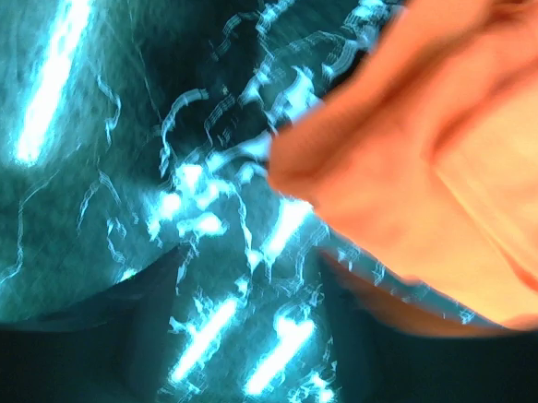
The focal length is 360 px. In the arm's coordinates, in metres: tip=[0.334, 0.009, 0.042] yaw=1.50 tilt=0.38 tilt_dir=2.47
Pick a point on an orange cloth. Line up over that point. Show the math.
Orange cloth: pixel (420, 160)
Where the gripper would land: (235, 213)
Gap right in the picture ≈ 0.077 m
Gap up in the picture ≈ 0.033 m
Picture right, in the arm's axes = (cos(yaw), sin(yaw)) = (cos(1.50), sin(1.50)) = (0.071, 0.997)
Picture up, in the arm's axes = (-sin(yaw), cos(yaw)) = (-0.997, 0.071)
Move = gap right × picture right + gap up × picture up = 0.077 × (0.071, 0.997) + 0.033 × (-0.997, 0.071) = (-0.027, 0.079) m
Goal = tip + move = (0.334, 0.009) + (-0.027, 0.079) = (0.307, 0.088) m
Distance to move = √((-0.027)² + 0.079²) = 0.083 m
Lined up already (within 0.02 m)? 0.083 ≥ 0.02, so no
